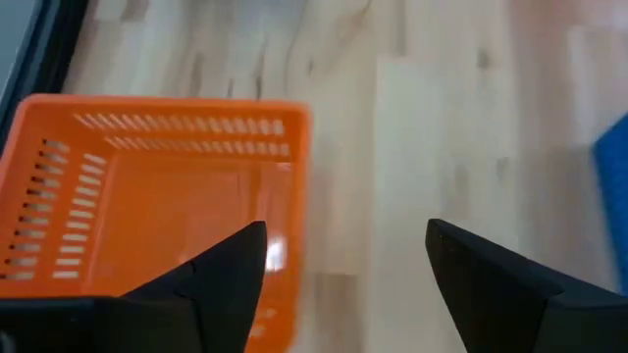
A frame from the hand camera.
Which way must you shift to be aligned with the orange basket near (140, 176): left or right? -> Left.
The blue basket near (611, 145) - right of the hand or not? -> Yep.
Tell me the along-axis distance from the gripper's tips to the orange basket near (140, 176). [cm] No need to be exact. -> 10 cm.
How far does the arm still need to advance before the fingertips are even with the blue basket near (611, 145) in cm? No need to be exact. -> 8 cm.
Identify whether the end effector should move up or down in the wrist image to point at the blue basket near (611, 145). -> Up.
